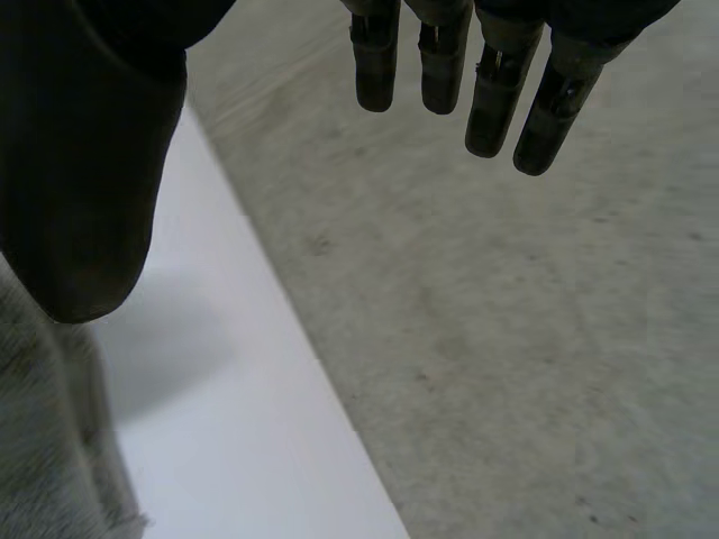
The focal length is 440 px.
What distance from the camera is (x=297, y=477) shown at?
38.2cm

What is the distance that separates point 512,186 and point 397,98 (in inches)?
6.76

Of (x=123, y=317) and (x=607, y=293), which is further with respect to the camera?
(x=607, y=293)

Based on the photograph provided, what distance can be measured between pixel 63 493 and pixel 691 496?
597 mm

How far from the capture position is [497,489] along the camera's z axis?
1.728ft

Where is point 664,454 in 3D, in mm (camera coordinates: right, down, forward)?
(343, 210, 487)

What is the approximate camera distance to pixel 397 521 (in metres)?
0.54

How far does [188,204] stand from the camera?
1.452 feet

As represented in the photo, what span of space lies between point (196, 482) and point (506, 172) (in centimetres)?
43.1

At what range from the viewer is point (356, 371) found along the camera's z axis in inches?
21.83

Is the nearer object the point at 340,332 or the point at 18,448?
the point at 18,448

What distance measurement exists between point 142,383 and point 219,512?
9.5 cm

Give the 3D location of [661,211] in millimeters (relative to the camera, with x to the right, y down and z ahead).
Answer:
(331, -59, 475)

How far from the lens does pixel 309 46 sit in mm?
545

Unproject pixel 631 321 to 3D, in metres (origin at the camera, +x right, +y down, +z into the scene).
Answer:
(0.306, 0.062, 0.487)

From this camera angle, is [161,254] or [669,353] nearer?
[161,254]

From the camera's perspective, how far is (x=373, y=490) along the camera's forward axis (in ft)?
1.71

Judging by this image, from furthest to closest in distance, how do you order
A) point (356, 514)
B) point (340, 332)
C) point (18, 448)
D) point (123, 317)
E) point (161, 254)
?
point (340, 332) → point (356, 514) → point (161, 254) → point (123, 317) → point (18, 448)

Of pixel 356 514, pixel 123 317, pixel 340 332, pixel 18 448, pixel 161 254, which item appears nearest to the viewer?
pixel 18 448

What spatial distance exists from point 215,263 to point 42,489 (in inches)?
10.51

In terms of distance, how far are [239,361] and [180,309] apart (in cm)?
7.5

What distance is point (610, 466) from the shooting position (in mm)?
499

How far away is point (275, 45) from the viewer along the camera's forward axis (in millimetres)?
554
